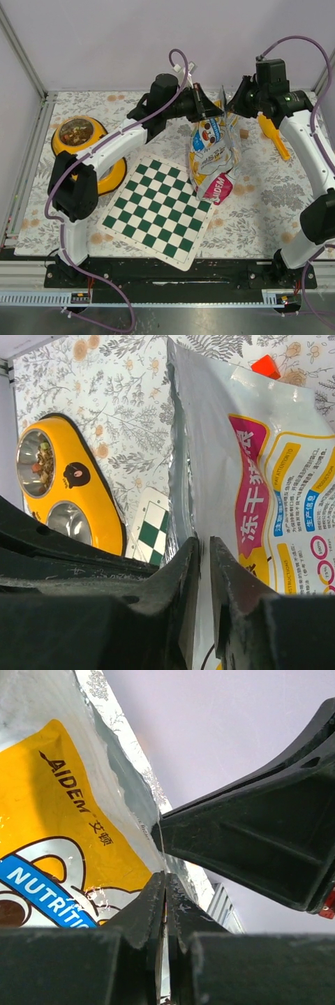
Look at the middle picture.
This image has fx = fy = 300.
(1) Measure the sideways offset of the red cube at (265, 366) from the jaws.
Solution: right: 7.4 cm
(2) How far ahead of the fingertips is the red cube at (265, 366), measured along the gripper's pointing direction?
Solution: 29.0 cm
(3) Sideways adjustment for the bag at (284, 475)?
Solution: right: 5.4 cm
(4) distance from camera to the bag at (284, 475)?
Solution: 20.6 cm
